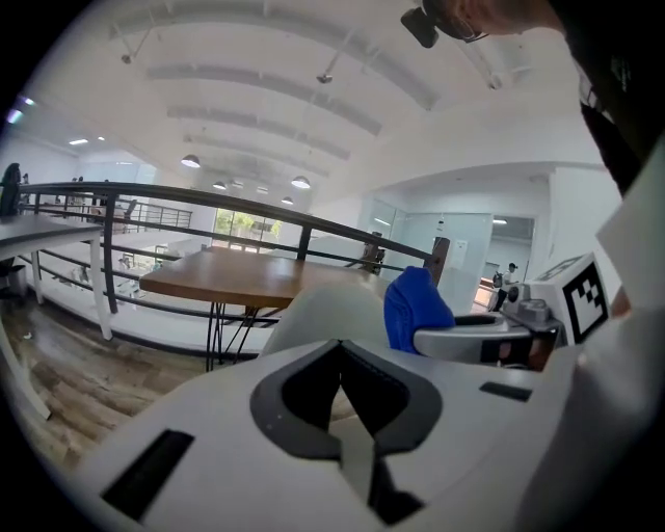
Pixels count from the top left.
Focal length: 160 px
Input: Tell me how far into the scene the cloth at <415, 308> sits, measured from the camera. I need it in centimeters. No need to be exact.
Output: 13
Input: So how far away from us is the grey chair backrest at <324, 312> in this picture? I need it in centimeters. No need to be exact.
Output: 34
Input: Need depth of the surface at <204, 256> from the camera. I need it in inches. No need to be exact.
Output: 20
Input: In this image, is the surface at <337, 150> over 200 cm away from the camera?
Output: Yes.
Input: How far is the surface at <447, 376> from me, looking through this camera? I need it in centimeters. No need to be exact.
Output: 5
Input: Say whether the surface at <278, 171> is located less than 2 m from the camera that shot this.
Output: No.
